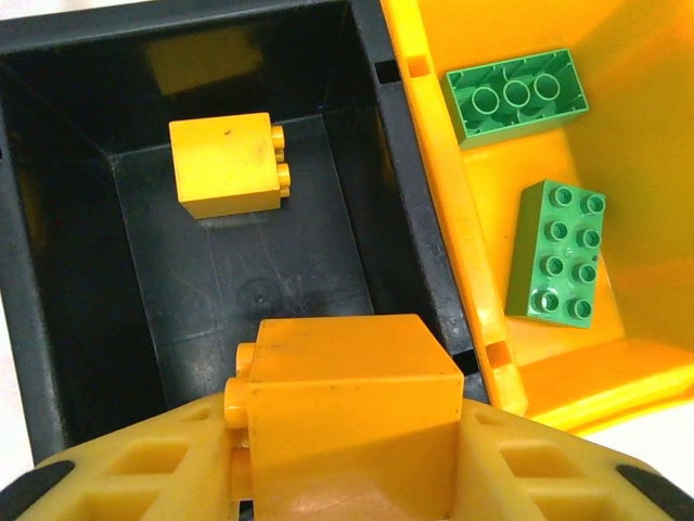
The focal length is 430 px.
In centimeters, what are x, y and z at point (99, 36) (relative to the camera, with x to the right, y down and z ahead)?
(-6.7, -6.3, 11.7)

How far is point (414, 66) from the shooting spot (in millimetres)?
129

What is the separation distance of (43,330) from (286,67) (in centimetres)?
11.6

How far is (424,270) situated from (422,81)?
5.7 centimetres

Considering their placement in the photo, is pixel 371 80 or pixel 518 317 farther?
pixel 518 317

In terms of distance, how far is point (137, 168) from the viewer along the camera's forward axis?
18.9 centimetres

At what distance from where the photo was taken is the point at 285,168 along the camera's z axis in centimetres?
16.9

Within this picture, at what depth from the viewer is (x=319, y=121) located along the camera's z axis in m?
0.203

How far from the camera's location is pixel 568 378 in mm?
182

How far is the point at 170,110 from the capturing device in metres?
0.164

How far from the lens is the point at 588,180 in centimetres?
21.1

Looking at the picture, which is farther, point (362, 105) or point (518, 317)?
point (518, 317)

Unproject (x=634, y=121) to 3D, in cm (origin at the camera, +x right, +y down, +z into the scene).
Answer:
(12.6, -6.1, 17.9)

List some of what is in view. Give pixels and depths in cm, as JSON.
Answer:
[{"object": "black bin", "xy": [65, 271], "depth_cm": 12.6}, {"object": "yellow-orange lego", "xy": [342, 375], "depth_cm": 7.4}, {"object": "orange bin", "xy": [640, 217], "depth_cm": 18.8}]

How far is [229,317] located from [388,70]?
12.0 cm

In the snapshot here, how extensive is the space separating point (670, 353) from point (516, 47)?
14.9cm

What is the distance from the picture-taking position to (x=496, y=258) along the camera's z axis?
207mm

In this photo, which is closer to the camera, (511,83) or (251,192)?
(251,192)
